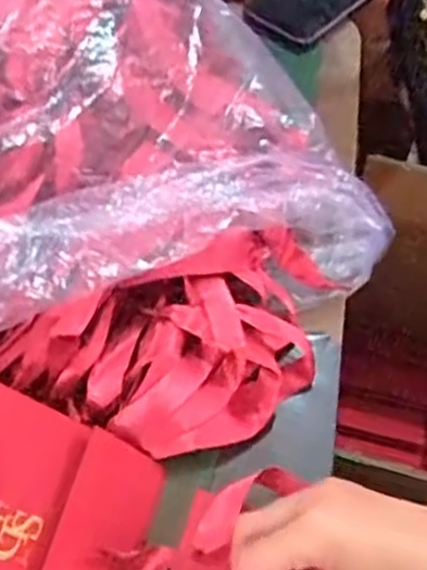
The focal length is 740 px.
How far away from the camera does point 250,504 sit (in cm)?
44.6

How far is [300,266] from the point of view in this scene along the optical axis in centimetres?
53.0

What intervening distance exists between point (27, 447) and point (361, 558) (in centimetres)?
18.5

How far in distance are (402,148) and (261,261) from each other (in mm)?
413

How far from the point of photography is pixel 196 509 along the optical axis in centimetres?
43.6

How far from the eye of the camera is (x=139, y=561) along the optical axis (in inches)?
17.02

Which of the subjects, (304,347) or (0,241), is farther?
(304,347)

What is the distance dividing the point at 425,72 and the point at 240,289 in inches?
14.99

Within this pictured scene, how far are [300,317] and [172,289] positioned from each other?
0.099 meters

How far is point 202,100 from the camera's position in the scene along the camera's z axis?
0.535 metres

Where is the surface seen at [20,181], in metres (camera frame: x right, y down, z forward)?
(-0.123, -0.066, 0.476)

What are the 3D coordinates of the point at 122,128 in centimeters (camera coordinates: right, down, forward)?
(-6.1, -10.4, 49.7)

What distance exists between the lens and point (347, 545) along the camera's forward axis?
1.189 ft

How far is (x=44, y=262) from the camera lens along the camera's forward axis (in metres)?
0.457

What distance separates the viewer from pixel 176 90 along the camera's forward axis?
525 mm

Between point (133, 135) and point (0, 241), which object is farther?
point (133, 135)

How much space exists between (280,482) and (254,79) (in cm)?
26.8

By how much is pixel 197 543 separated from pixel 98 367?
4.96 inches

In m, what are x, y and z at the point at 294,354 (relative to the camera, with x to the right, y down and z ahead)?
(0.055, 0.047, 0.496)

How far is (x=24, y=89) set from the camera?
479mm
